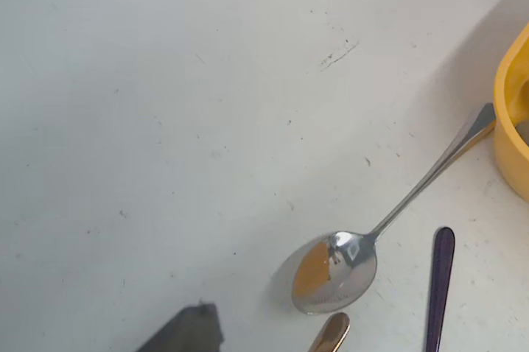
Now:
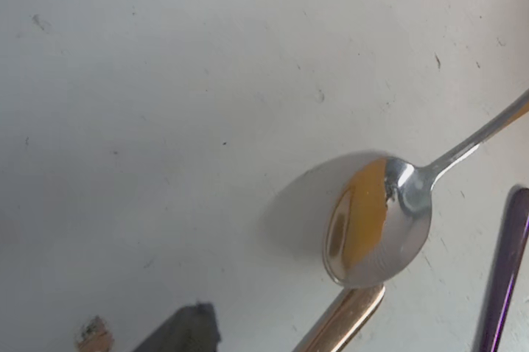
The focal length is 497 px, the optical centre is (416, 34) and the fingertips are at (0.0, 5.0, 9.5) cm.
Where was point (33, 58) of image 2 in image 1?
[122, 235]
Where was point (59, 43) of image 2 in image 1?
[134, 222]
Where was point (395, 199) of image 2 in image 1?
[337, 257]
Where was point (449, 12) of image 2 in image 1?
[372, 127]
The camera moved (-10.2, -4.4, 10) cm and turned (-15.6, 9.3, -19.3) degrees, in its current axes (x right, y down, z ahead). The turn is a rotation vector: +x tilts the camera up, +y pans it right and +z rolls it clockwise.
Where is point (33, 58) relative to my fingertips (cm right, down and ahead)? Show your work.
In image 1: (122, 235)
Lens distortion: small, but non-square pixels can throw off triangulation
Estimated depth ≈ 16.8 cm
Right of the camera ≈ -13.1 cm
Down from the camera ≈ 0.8 cm
Offset = (right, down, depth) - fingertips = (-13.1, 0.8, 16.8) - (0.0, 5.0, 9.5) = (-13.1, -4.2, 7.3) cm
Between the fingers? no
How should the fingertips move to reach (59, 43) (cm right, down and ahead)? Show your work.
In image 1: (134, 222)
Lens distortion: small, but non-square pixels can throw off triangulation
Estimated depth ≈ 17.3 cm
Right of the camera = (x - centre x) · depth / focal length = (59 - 416) · 17.3 / 497 = -12.4 cm
Down from the camera = (y - centre y) · depth / focal length = (43 - 34) · 17.3 / 497 = 0.3 cm
Offset = (right, down, depth) - fingertips = (-12.4, 0.3, 17.3) - (0.0, 5.0, 9.5) = (-12.4, -4.7, 7.8) cm
Between the fingers? no
